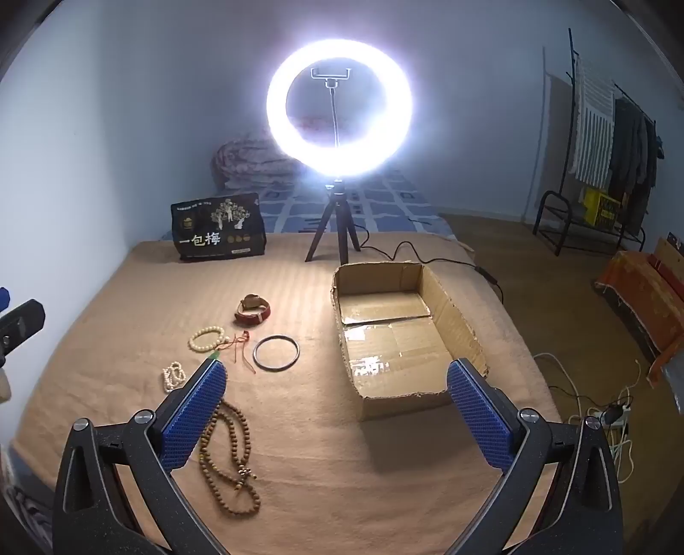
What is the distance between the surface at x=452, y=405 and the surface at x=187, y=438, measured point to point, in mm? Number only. 324
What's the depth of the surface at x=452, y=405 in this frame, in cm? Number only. 30
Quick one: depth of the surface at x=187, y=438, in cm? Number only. 7
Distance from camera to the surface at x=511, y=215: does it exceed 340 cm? No
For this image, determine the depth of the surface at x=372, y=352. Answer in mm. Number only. 371
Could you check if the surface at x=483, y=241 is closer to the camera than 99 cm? No
